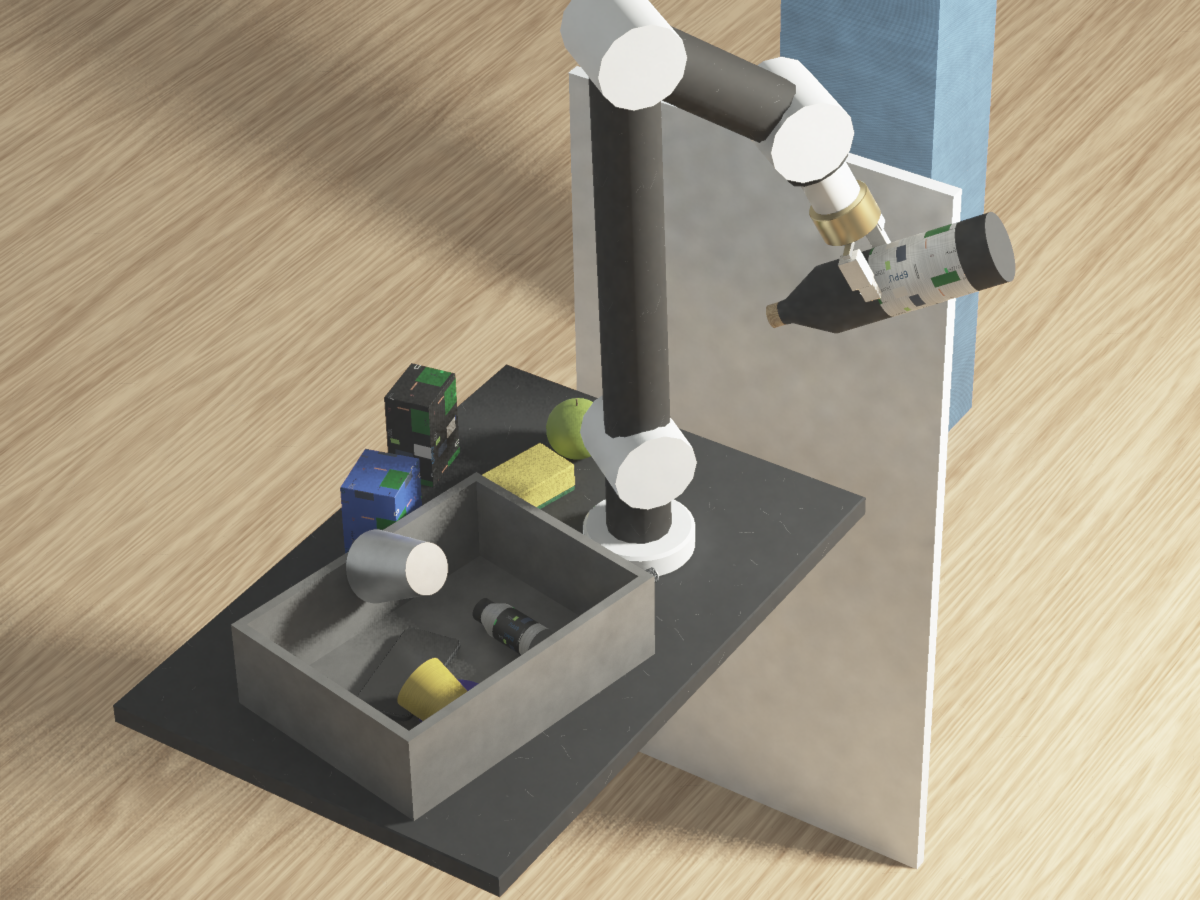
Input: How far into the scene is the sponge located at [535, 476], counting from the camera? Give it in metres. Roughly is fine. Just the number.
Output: 4.3
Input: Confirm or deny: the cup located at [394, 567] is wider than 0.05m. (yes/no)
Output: Yes.
